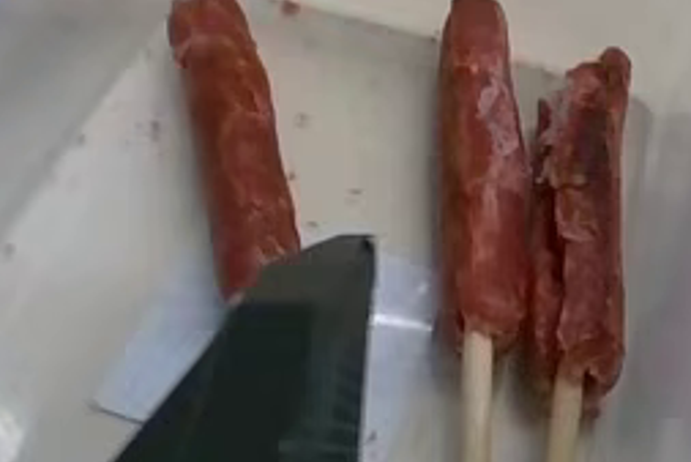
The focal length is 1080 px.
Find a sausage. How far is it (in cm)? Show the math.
Position in the image: (252, 225)
Edges: (196, 145), (274, 129)
Size in the image = sqrt((274 - 196)^2 + (145 - 129)^2) = 80 px
Real size: about 1.5 cm
Depth = focal length * real size / size in the image = 1080 * 1.5 / 80 = 20.2 cm
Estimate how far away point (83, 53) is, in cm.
22.6
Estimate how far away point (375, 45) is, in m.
0.244
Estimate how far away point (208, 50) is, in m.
0.215
